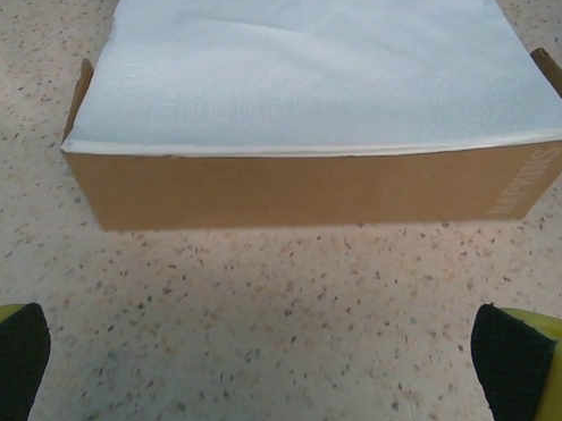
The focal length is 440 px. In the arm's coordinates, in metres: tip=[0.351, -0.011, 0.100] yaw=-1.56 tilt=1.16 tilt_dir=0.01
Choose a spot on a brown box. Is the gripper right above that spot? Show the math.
Brown box: pixel (135, 192)
Spot straight below the gripper: (257, 416)
Gap right in the image ~ -0.050 m
Gap up in the image ~ 0.074 m
Image right, in the arm's axes = (cos(yaw), sin(yaw)) = (cos(-1.56), sin(-1.56)) = (0.011, -1.000)
Image up, in the arm's axes = (-sin(yaw), cos(yaw)) = (1.000, 0.011)
Move = gap right * image right + gap up * image up = -0.050 * (0.011, -1.000) + 0.074 * (1.000, 0.011) = (0.073, 0.051) m
New position = tip + move = (0.351, -0.011) + (0.073, 0.051) = (0.424, 0.040) m
Length of the move = sqrt(0.073**2 + 0.051**2) = 0.089 m
Lined up (within 0.02 m)? 0.089 >= 0.02, so no
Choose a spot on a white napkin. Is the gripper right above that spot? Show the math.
White napkin: pixel (325, 35)
Spot straight below the gripper: (257, 416)
Gap right in the image ~ 0.031 m
Gap up in the image ~ 0.148 m
Image right, in the arm's axes = (cos(yaw), sin(yaw)) = (cos(-1.56), sin(-1.56)) = (0.011, -1.000)
Image up, in the arm's axes = (-sin(yaw), cos(yaw)) = (1.000, 0.011)
Move = gap right * image right + gap up * image up = 0.031 * (0.011, -1.000) + 0.148 * (1.000, 0.011) = (0.148, -0.029) m
New position = tip + move = (0.351, -0.011) + (0.148, -0.029) = (0.499, -0.040) m
Length of the move = sqrt(0.148**2 + (-0.029)**2) = 0.151 m
Lined up (within 0.02 m)? 0.151 >= 0.02, so no
